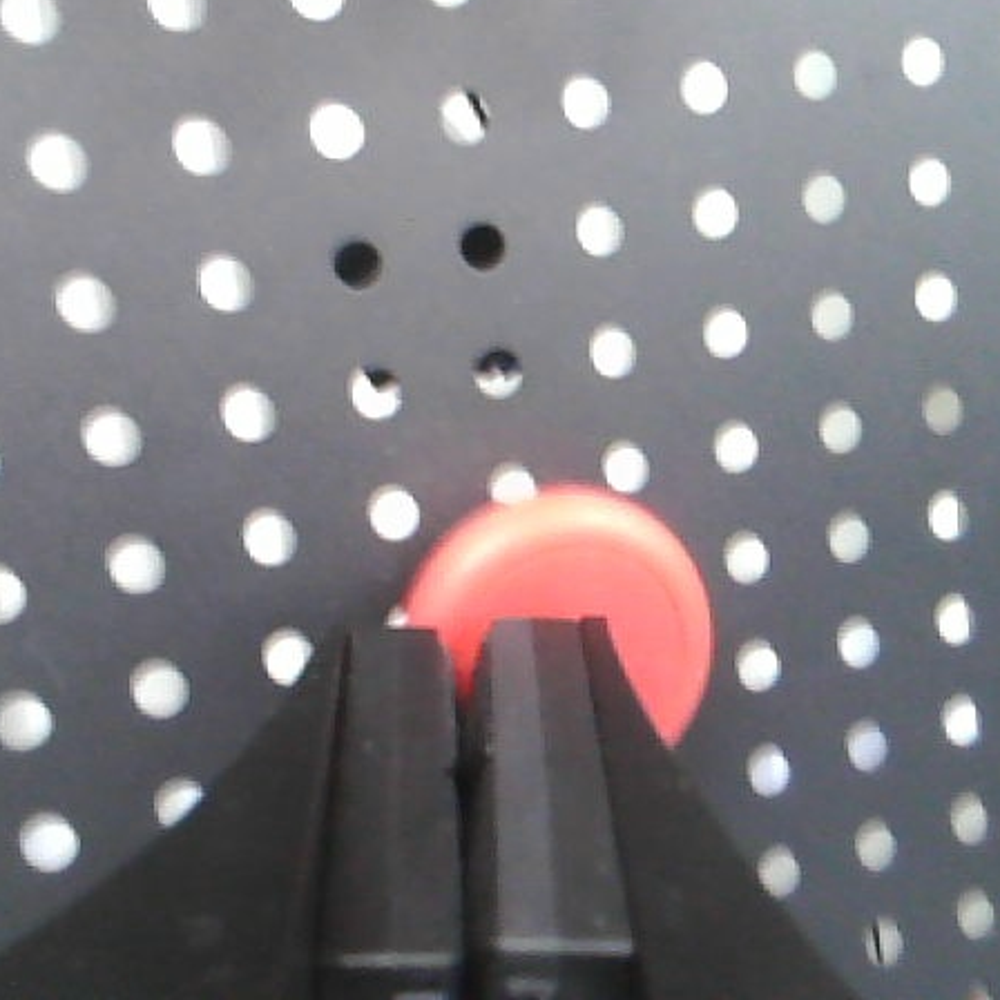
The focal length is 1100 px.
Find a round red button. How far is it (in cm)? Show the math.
Location: (588, 577)
Endpoints: (425, 559), (716, 639)
Apparent size = √((716 - 425)² + (639 - 559)²) = 302 px
Actual size ≈ 3.9 cm
Distance = focal length · actual size / apparent size = 1100 · 3.9 / 302 = 14.2 cm
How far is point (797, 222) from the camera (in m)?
0.15
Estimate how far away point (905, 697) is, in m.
0.16
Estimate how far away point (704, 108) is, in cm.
14.5
